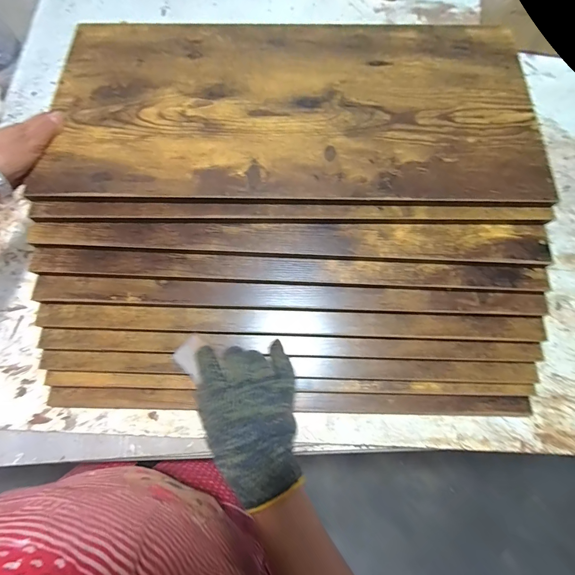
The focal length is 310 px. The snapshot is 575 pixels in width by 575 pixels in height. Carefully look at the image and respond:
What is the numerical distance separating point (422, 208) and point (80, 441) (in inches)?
19.40

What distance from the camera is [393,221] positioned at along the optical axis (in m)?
0.350

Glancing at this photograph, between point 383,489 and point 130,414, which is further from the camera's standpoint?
point 383,489

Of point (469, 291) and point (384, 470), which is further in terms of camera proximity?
point (384, 470)

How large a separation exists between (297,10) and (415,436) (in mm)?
767

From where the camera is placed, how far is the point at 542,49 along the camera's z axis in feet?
1.843

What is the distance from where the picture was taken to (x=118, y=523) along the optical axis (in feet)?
0.691

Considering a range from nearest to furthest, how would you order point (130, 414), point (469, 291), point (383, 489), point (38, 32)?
point (469, 291)
point (130, 414)
point (38, 32)
point (383, 489)

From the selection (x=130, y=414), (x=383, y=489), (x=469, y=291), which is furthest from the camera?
(x=383, y=489)

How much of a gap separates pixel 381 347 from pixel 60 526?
1.021 ft

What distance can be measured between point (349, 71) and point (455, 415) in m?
0.450

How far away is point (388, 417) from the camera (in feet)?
1.259

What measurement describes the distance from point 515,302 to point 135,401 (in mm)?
464

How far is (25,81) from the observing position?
556 millimetres

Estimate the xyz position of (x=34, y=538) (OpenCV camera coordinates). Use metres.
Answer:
(-0.140, 0.139, 0.172)

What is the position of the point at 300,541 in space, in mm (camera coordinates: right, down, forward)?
(11, 225, 275)

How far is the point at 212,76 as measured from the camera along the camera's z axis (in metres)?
0.391

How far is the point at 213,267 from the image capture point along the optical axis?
1.156 ft

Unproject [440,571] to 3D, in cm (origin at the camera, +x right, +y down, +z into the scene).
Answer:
(49.2, 91.7, 100.1)

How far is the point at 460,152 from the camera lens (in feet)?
1.170

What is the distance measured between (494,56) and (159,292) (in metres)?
0.521

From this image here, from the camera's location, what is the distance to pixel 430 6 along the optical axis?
0.602m

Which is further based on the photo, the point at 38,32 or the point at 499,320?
the point at 38,32
